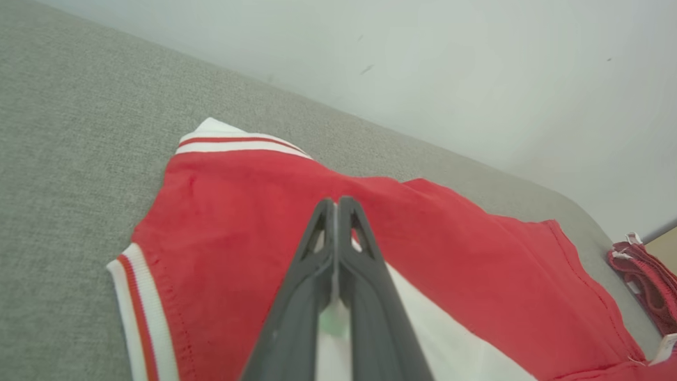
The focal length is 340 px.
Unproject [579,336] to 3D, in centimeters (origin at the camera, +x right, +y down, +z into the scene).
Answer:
(18.4, 11.2, 25.3)

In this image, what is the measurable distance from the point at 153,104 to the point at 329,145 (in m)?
0.15

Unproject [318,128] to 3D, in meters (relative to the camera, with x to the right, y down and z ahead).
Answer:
(-0.019, -0.060, 0.327)

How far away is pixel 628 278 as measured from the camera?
0.43 m

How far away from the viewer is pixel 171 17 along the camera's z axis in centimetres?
40.3

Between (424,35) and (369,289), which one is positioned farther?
(424,35)

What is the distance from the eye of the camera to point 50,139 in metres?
0.16

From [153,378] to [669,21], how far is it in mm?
815

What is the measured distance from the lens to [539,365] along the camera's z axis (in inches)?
8.53

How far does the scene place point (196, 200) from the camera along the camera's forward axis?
176mm

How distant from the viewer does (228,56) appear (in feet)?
1.48

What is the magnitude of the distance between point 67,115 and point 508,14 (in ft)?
1.78

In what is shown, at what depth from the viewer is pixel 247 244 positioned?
0.17 meters

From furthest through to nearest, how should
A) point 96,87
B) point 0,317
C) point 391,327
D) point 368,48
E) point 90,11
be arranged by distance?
1. point 368,48
2. point 90,11
3. point 96,87
4. point 0,317
5. point 391,327

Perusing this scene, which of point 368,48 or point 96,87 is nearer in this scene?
point 96,87

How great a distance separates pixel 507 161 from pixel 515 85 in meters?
0.19

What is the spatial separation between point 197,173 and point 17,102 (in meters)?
0.10

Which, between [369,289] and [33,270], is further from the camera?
[33,270]

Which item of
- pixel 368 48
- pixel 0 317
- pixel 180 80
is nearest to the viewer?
pixel 0 317

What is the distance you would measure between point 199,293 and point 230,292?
0.01m

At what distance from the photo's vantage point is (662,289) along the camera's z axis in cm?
39.3

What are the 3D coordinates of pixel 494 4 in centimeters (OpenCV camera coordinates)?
(21.8, -25.9, 47.4)

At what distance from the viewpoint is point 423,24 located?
18.70 inches
